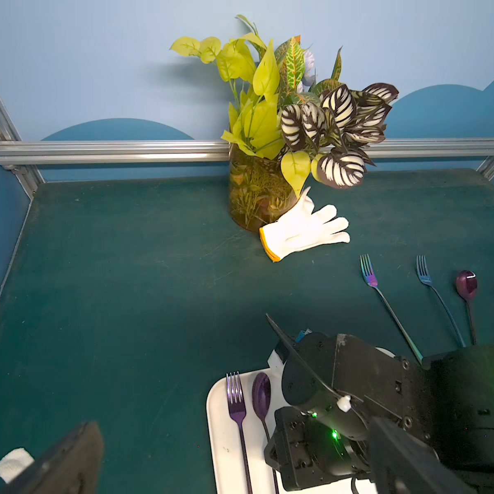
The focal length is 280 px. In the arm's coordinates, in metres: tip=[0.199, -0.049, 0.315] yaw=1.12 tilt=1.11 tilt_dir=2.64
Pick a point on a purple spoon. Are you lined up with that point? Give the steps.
Purple spoon: at (261, 395)
Where the gripper would land if lowered straight down: (211, 467)
Error right in the picture ≈ 0.064 m
Error up in the picture ≈ 0.074 m
Picture right, in the arm's axes = (cos(yaw), sin(yaw)) = (cos(1.12), sin(1.12)) = (0.436, 0.900)
Picture up, in the arm's axes = (-sin(yaw), cos(yaw)) = (-0.900, 0.436)
Move = error right × picture right + error up × picture up = 0.064 × (0.436, 0.900) + 0.074 × (-0.900, 0.436) = (-0.039, 0.090) m
New position = tip + move = (0.199, -0.049) + (-0.039, 0.090) = (0.160, 0.041) m
Distance to move = √((-0.039)² + 0.090²) = 0.098 m
Lined up (within 0.02 m)? 0.098 ≥ 0.02, so no
